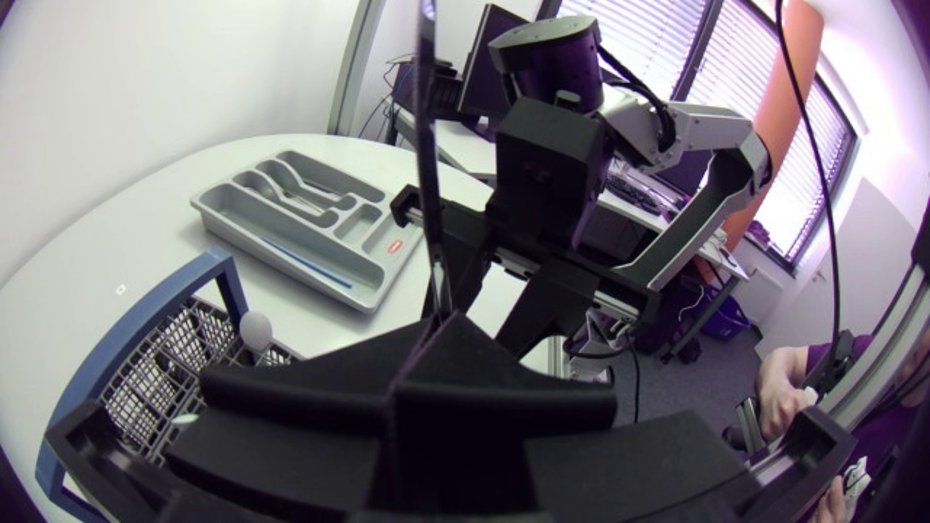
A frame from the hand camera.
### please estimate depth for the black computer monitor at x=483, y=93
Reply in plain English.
The black computer monitor at x=483, y=93 is at a depth of 1.196 m.

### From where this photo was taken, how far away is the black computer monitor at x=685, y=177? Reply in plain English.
The z-distance from the camera to the black computer monitor at x=685, y=177 is 1.602 m.

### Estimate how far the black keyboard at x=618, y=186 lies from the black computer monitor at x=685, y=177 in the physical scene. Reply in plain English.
distance from the black computer monitor at x=685, y=177 to the black keyboard at x=618, y=186 is roughly 0.616 m

